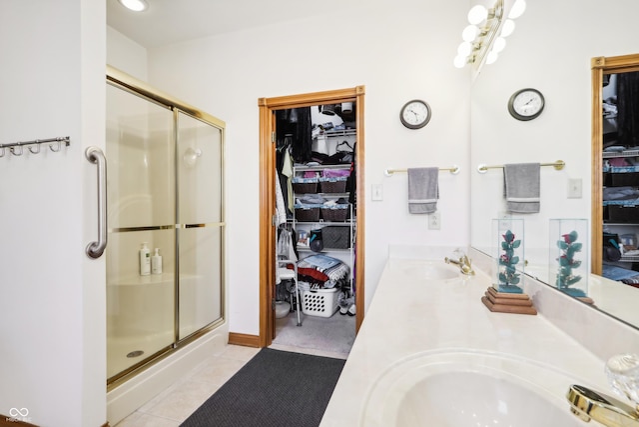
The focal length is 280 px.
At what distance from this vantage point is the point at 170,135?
1.92 m

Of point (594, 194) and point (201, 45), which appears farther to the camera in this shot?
point (201, 45)

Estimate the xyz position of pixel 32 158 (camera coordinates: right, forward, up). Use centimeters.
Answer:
(-131, 125, 25)

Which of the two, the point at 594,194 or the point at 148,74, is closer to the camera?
the point at 594,194

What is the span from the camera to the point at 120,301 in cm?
185

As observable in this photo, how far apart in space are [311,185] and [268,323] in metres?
1.45

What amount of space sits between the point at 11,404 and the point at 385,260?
6.91 ft

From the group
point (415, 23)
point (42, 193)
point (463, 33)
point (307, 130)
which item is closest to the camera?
point (42, 193)

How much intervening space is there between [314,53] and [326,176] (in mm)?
1211

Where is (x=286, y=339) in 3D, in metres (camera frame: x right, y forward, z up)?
(-0.28, 2.33, -1.07)

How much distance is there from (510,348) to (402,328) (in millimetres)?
249

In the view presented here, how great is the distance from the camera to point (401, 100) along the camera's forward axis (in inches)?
76.1

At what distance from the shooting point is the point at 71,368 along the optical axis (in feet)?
3.86

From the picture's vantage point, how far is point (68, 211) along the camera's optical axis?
1.18 meters

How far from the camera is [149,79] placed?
2555 mm

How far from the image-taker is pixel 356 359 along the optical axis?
61cm

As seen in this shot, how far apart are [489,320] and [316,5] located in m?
2.23

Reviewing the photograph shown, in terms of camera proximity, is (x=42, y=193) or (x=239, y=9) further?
(x=239, y=9)

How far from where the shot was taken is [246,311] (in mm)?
2273

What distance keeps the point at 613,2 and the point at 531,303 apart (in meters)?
0.81

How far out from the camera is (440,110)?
1.87 m

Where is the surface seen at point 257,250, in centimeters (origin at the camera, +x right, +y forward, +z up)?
(-51, 225, -30)

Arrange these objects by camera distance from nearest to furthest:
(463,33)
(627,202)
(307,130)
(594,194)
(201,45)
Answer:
(627,202)
(594,194)
(463,33)
(201,45)
(307,130)
